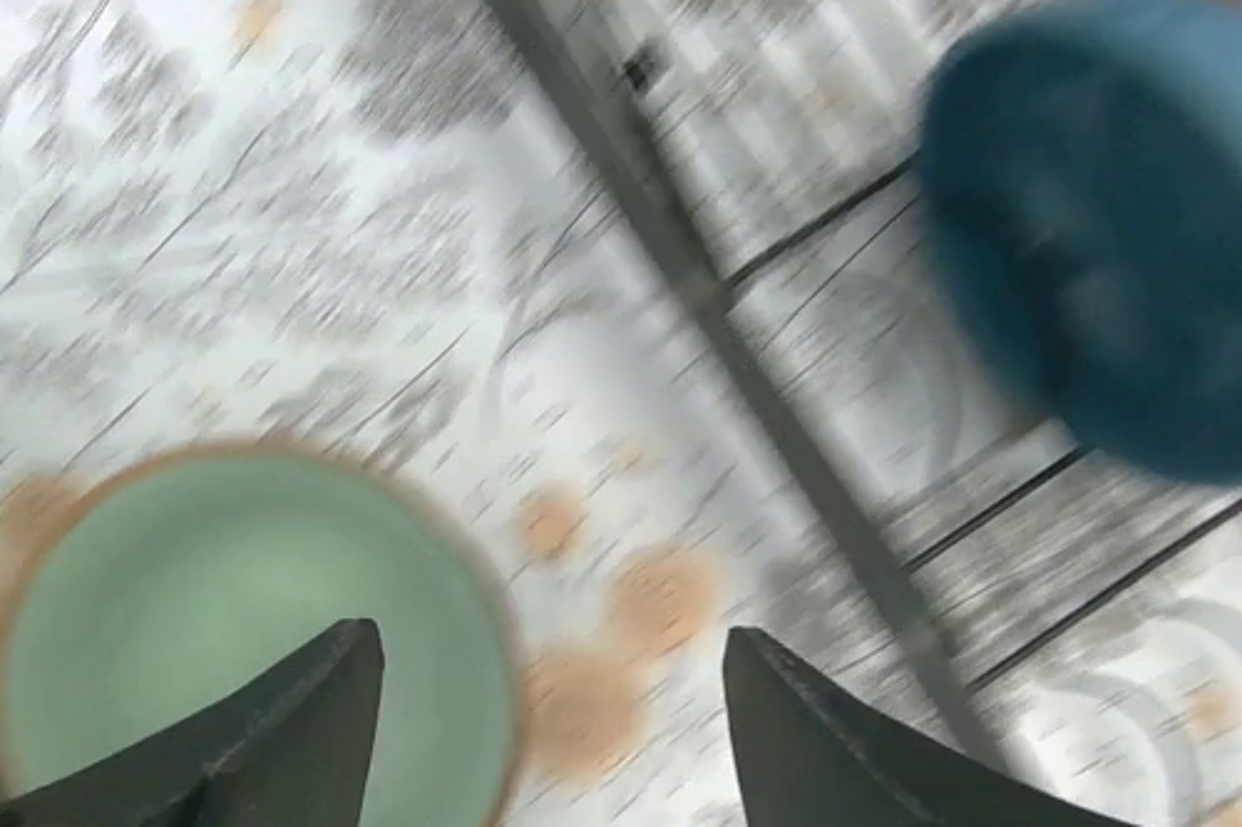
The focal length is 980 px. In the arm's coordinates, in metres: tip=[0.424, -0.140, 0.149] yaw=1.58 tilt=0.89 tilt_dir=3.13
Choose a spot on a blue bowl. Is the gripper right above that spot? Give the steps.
Blue bowl: pixel (1143, 170)
Going straight down, the gripper lands at: (541, 596)
Gap right in the picture ≈ 0.119 m
Gap up in the picture ≈ 0.090 m
Picture right, in the arm's axes = (cos(yaw), sin(yaw)) = (cos(1.58), sin(1.58)) = (-0.009, 1.000)
Picture up, in the arm's axes = (-sin(yaw), cos(yaw)) = (-1.000, -0.009)
Move = gap right · picture right + gap up · picture up = 0.119 · (-0.009, 1.000) + 0.090 · (-1.000, -0.009) = (-0.091, 0.118) m
Goal = tip + move = (0.424, -0.140) + (-0.091, 0.118) = (0.333, -0.022) m
Distance to move = √((-0.091)² + 0.118²) = 0.149 m
Lined up (within 0.02 m)? 0.149 ≥ 0.02, so no
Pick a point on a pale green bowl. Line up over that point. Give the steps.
Pale green bowl: pixel (207, 562)
Going straight down, the gripper lands at: (541, 596)
Gap right in the picture ≈ -0.078 m
Gap up in the picture ≈ 0.011 m
Picture right, in the arm's axes = (cos(yaw), sin(yaw)) = (cos(1.58), sin(1.58)) = (-0.009, 1.000)
Picture up, in the arm's axes = (-sin(yaw), cos(yaw)) = (-1.000, -0.009)
Move = gap right · picture right + gap up · picture up = -0.078 · (-0.009, 1.000) + 0.011 · (-1.000, -0.009) = (-0.010, -0.078) m
Goal = tip + move = (0.424, -0.140) + (-0.010, -0.078) = (0.414, -0.218) m
Distance to move = √((-0.010)² + (-0.078)²) = 0.079 m
Lined up before moving (within 0.02 m)? 0.079 ≥ 0.02, so no
